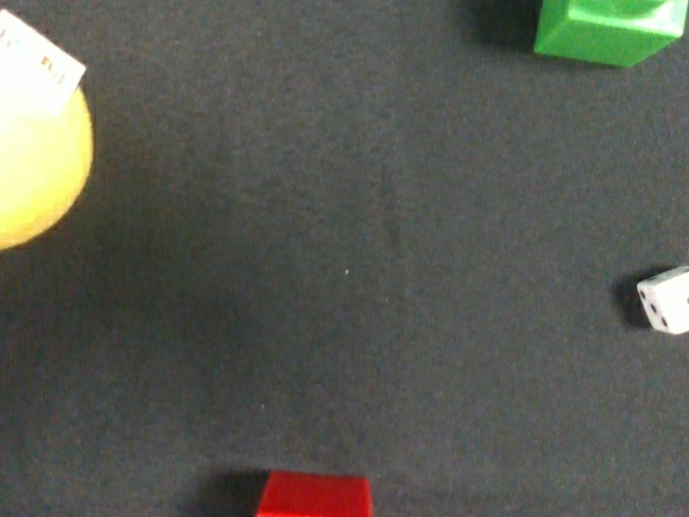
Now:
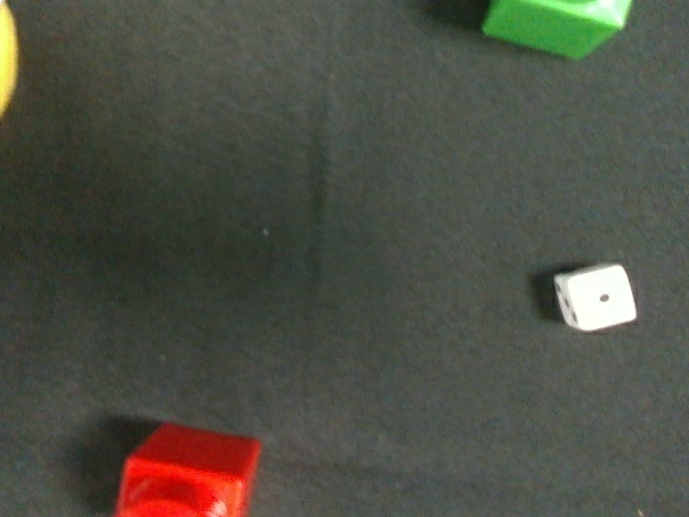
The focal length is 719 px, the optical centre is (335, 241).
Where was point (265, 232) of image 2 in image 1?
[347, 272]
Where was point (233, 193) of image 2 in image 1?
[310, 238]
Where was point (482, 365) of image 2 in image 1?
[576, 378]
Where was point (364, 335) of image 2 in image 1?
[455, 362]
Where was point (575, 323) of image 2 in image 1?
[664, 328]
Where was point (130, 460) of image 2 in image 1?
[258, 514]
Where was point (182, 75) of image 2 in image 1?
[248, 130]
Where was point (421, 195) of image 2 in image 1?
[494, 218]
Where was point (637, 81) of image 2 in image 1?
out of view
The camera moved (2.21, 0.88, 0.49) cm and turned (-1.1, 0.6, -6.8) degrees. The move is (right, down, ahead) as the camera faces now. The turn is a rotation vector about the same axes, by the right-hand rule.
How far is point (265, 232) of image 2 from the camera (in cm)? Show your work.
In image 1: (347, 272)
Lens distortion: small
Without the rotation = (347, 272) rotated by (1.1, -0.6, 6.8) degrees = (337, 259)
Parallax in x = 337 - 265 = 72 px
Pixels from centre = 337 - 335 = 2 px
Depth = (focal length * move right - pixels from centre * move ahead) / parallax = (719 * 2.21 - 2 * 0.49) / 72 = (1588.99 - 0.98) / 72 = 1588.01 / 72 = 22.1 cm
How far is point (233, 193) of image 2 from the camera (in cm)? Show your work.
In image 1: (310, 238)
Lens distortion: small
Without the rotation = (310, 238) rotated by (1.1, -0.6, 6.8) degrees = (304, 221)
Parallax in x = 304 - 233 = 71 px
Pixels from centre = 304 - 335 = -31 px
Depth = (focal length * move right - pixels from centre * move ahead) / parallax = (719 * 2.21 - (-31) * 0.49) / 71 = (1588.99 - (-15.19)) / 71 = 1604.18 / 71 = 22.6 cm
